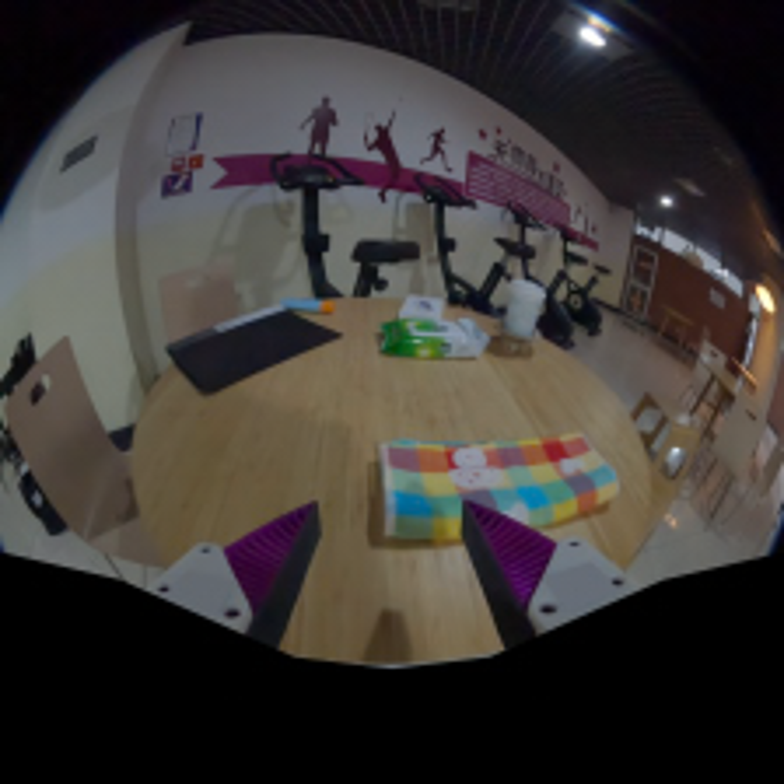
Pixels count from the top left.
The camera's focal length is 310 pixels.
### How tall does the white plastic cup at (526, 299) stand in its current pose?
Its top is 14.8 centimetres up.

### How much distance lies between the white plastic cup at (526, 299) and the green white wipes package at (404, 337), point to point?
Just about 28.4 centimetres.

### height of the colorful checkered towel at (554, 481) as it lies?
It stands 2.9 centimetres high.

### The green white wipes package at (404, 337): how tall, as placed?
It's 4.0 centimetres tall.

